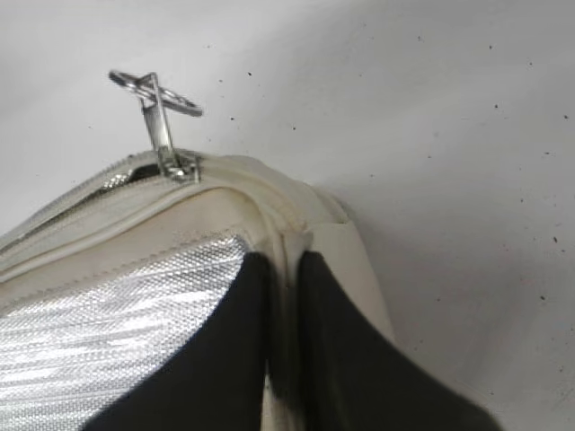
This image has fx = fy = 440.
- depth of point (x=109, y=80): 274 millimeters
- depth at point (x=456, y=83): 213 millimeters
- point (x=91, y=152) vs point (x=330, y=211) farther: Point (x=91, y=152)
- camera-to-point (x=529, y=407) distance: 199 millimeters
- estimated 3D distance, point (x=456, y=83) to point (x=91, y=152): 215 millimeters
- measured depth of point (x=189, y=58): 258 millimeters
